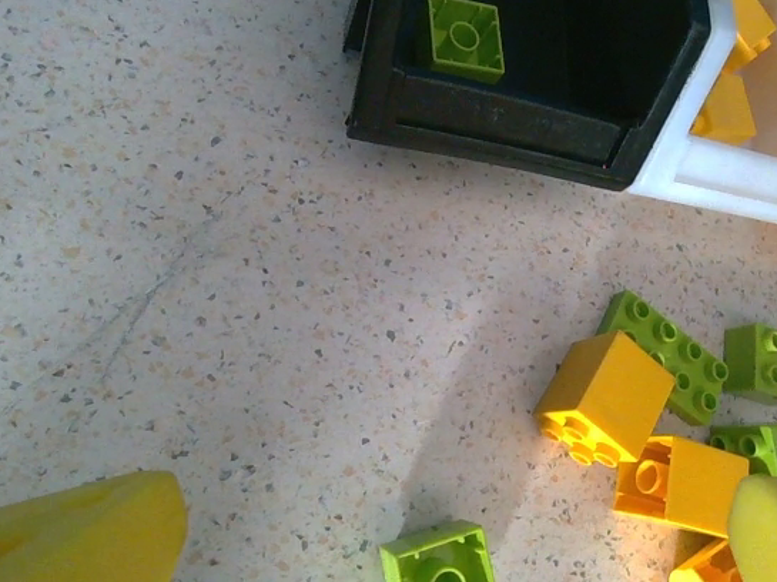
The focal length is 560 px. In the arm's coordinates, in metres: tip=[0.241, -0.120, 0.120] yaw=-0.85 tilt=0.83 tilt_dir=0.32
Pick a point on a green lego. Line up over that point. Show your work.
Green lego: at (439, 577)
Where the gripper would land: (331, 476)
Error right in the image ≈ 0.034 m
Error up in the image ≈ -0.031 m
Image right, in the arm's axes = (cos(yaw), sin(yaw)) = (cos(-0.85), sin(-0.85)) = (0.660, -0.751)
Image up, in the arm's axes = (-sin(yaw), cos(yaw)) = (0.751, 0.660)
Move = error right × image right + error up × image up = 0.034 × (0.660, -0.751) + (-0.031) × (0.751, 0.660) = (-0.001, -0.046) m
Goal = tip + move = (0.241, -0.120) + (-0.001, -0.046) = (0.240, -0.166) m
Length of the move = √((-0.001)² + (-0.046)²) = 0.046 m
Lined up before moving (within 0.02 m)? 0.046 ≥ 0.02, so no
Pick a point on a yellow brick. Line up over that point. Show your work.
Yellow brick: at (600, 405)
Where the gripper would land: (331, 476)
Error right in the image ≈ 0.090 m
Error up in the image ≈ 0.025 m
Image right, in the arm's axes = (cos(yaw), sin(yaw)) = (cos(-0.85), sin(-0.85)) = (0.660, -0.751)
Image up, in the arm's axes = (-sin(yaw), cos(yaw)) = (0.751, 0.660)
Move = error right × image right + error up × image up = 0.090 × (0.660, -0.751) + 0.025 × (0.751, 0.660) = (0.078, -0.051) m
Goal = tip + move = (0.241, -0.120) + (0.078, -0.051) = (0.319, -0.171) m
Length of the move = √(0.078² + (-0.051)²) = 0.093 m
Lined up before moving (within 0.02 m)? 0.093 ≥ 0.02, so no
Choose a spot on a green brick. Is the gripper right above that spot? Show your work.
Green brick: at (766, 360)
Where the gripper would land: (331, 476)
Error right in the image ≈ 0.192 m
Error up in the image ≈ 0.050 m
Image right, in the arm's axes = (cos(yaw), sin(yaw)) = (cos(-0.85), sin(-0.85)) = (0.660, -0.751)
Image up, in the arm's axes = (-sin(yaw), cos(yaw)) = (0.751, 0.660)
Move = error right × image right + error up × image up = 0.192 × (0.660, -0.751) + 0.050 × (0.751, 0.660) = (0.164, -0.111) m
Goal = tip + move = (0.241, -0.120) + (0.164, -0.111) = (0.405, -0.231) m
Length of the move = √(0.164² + (-0.111)²) = 0.198 m
Lined up (within 0.02 m)? 0.198 ≥ 0.02, so no
